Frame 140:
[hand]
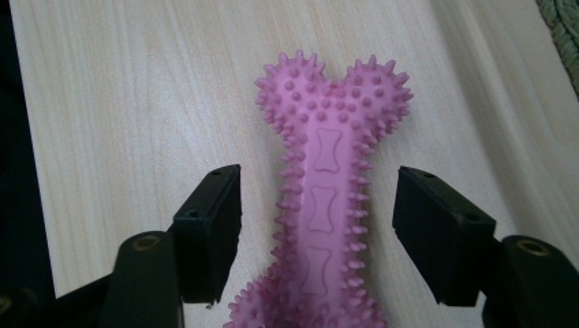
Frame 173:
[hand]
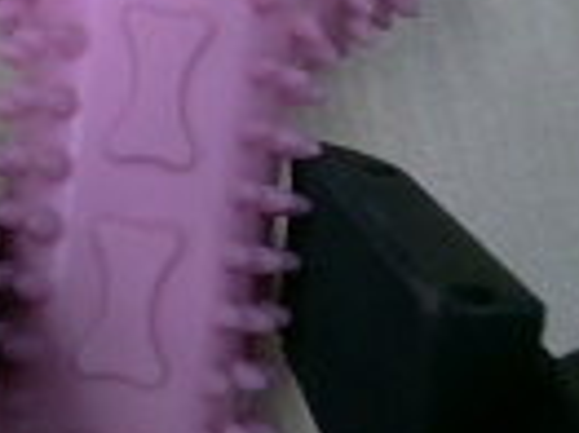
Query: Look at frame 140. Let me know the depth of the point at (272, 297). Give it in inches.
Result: 3.9 inches
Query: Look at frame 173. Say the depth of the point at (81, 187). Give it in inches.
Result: 3.1 inches
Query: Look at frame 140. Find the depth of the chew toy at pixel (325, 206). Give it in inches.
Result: 4.0 inches
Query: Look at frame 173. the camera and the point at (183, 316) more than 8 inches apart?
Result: No
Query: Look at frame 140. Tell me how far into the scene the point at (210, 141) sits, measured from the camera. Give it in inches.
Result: 5.4 inches
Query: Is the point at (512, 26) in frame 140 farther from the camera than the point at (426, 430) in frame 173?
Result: Yes
